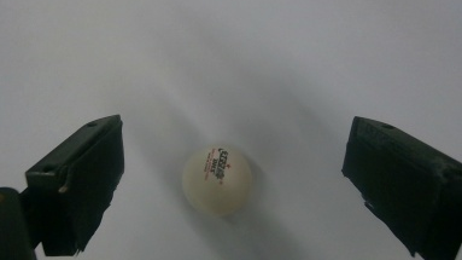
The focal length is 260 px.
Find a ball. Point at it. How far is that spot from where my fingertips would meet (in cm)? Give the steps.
Where the fingertips would meet: at (227, 130), depth ≈ 11.2 cm
Ball: at (217, 173), depth ≈ 13.4 cm
Forward = object depth - fingertip depth = 13.4 - 11.2 = 2.2 cm
Right of the fingertips ≈ -0.3 cm
Down from the fingertips ≈ 2.3 cm
Total distance = √(forward² + right² + down²) = √(2.2² + (-0.3)² + 2.3²) = 3.2 cm
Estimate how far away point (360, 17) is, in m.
0.210
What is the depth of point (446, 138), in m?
0.182
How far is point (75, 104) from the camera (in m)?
0.186
